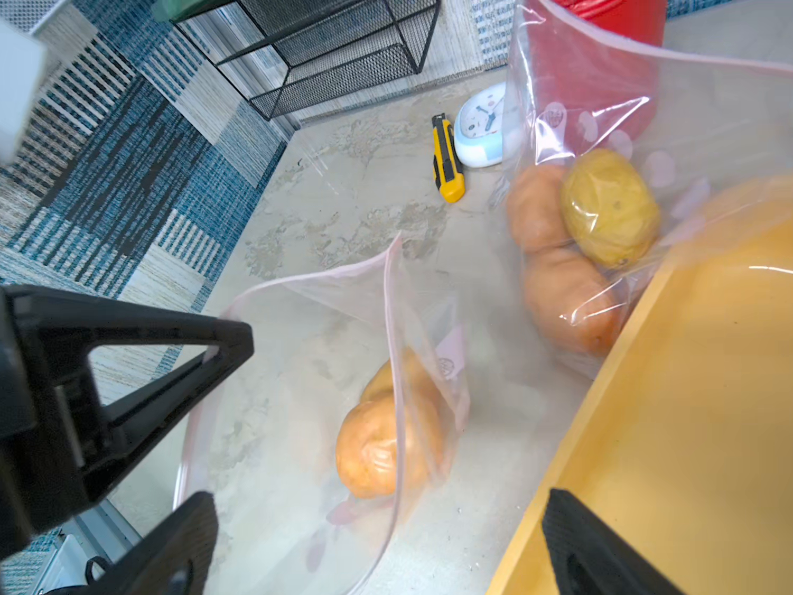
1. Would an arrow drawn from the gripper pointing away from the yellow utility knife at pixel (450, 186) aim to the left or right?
left
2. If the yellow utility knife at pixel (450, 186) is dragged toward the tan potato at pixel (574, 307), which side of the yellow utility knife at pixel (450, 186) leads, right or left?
right
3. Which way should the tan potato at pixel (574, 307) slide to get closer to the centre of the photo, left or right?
left
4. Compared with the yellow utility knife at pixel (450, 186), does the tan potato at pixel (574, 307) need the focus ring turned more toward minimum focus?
yes
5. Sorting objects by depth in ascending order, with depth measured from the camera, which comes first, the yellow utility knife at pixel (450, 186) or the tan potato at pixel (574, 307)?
the tan potato
